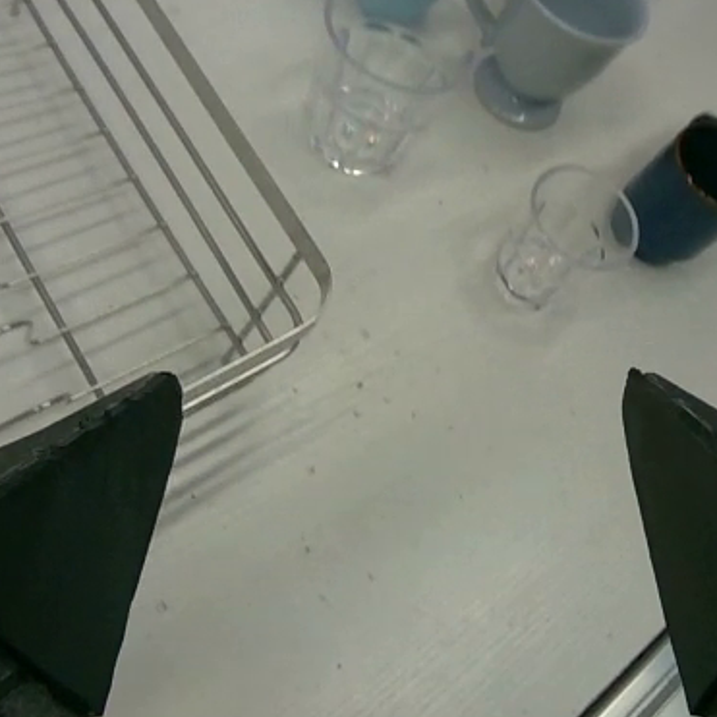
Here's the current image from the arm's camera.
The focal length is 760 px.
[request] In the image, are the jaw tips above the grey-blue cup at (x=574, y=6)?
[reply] No.
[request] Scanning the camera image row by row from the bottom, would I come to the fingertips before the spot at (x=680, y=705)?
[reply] No.
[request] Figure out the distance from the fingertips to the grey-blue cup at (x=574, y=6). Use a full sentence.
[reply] From the fingertips, the distance to the grey-blue cup at (x=574, y=6) comes to 401 millimetres.
